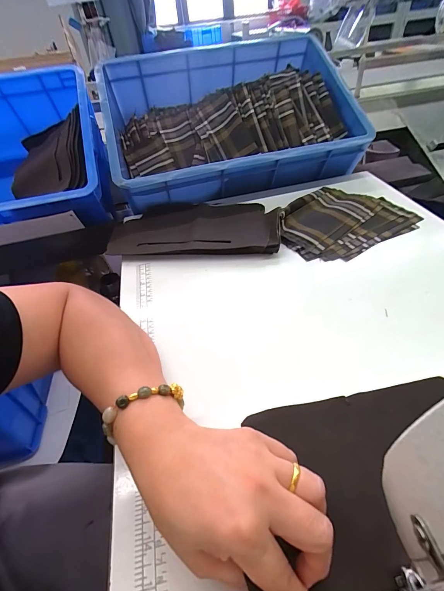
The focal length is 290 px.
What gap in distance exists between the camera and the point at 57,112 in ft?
2.146

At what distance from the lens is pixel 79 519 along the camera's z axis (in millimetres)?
313

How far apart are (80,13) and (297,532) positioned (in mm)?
1516

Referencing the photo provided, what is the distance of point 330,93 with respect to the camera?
0.645 m

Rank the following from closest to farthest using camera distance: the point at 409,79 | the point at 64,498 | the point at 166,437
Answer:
the point at 166,437, the point at 64,498, the point at 409,79

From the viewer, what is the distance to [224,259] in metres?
0.460

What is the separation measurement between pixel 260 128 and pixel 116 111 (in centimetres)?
31.5

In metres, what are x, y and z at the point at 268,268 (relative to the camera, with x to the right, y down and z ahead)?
(0.072, -0.042, 0.448)

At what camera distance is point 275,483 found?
18.3cm

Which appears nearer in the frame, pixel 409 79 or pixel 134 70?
pixel 134 70

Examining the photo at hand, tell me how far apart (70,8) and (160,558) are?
5.491 ft

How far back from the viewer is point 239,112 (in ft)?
2.023

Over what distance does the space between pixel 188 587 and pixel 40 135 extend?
861 mm

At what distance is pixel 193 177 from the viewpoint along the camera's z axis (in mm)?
551

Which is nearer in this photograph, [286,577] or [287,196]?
[286,577]

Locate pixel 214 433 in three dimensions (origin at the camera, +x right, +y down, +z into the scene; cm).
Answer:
(-0.6, 10.6, 22.2)

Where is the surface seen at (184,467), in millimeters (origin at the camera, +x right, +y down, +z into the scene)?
(-25, 116, 194)

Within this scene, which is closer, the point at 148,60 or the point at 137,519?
the point at 137,519

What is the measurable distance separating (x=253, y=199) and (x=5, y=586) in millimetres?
641

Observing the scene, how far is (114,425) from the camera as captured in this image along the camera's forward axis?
0.229 m

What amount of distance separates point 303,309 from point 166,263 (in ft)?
0.785

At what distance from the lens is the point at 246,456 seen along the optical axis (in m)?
0.195

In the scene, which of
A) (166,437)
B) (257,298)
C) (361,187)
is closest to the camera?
(166,437)
